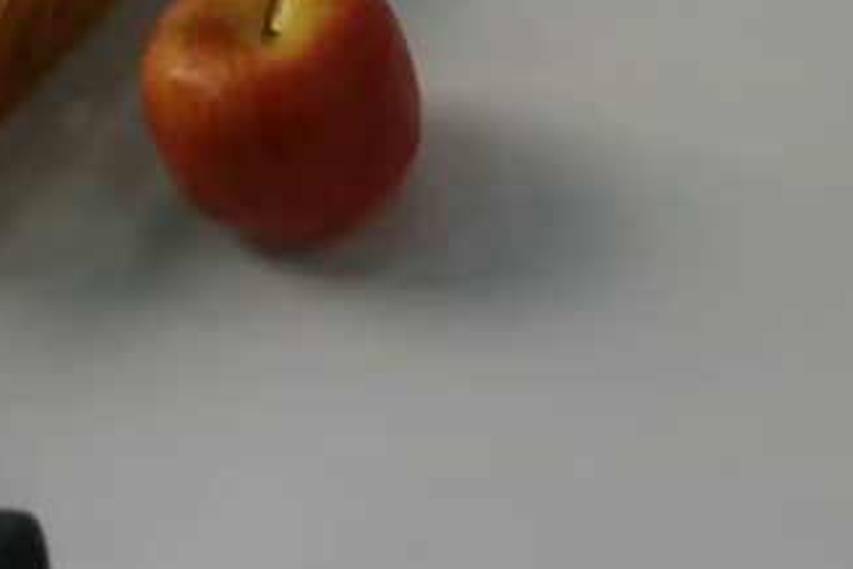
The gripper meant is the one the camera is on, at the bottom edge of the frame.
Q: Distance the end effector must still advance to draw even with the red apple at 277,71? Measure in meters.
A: 0.314 m
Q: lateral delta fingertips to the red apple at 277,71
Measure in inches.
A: left by 3.8 in
